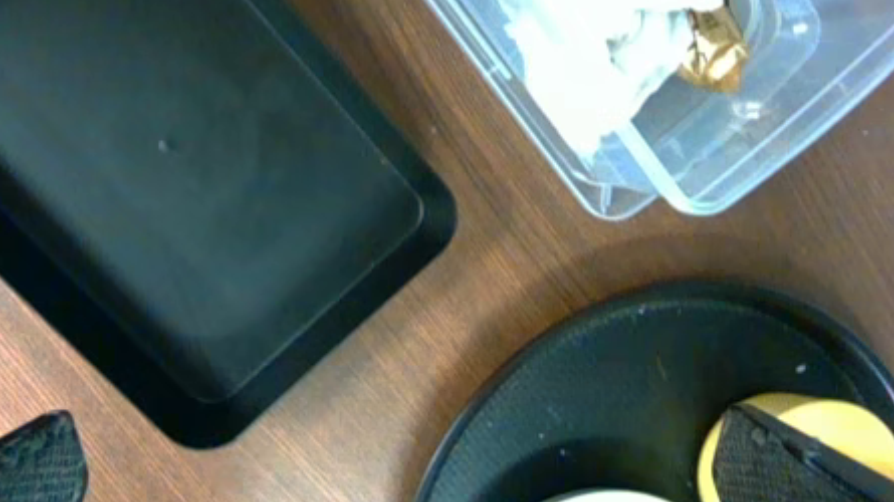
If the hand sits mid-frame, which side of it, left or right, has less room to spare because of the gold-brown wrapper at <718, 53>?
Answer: Right.
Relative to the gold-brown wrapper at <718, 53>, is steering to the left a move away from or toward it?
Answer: Away from.
